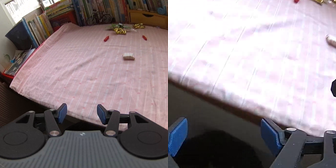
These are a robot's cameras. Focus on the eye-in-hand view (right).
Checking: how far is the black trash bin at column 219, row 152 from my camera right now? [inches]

19.1 in

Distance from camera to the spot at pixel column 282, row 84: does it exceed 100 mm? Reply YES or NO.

YES

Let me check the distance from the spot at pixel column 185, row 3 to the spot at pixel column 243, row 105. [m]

0.230 m

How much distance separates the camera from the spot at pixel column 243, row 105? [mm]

240 mm

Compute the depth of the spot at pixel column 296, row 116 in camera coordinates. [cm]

25.5 cm

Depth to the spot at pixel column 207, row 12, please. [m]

0.315 m

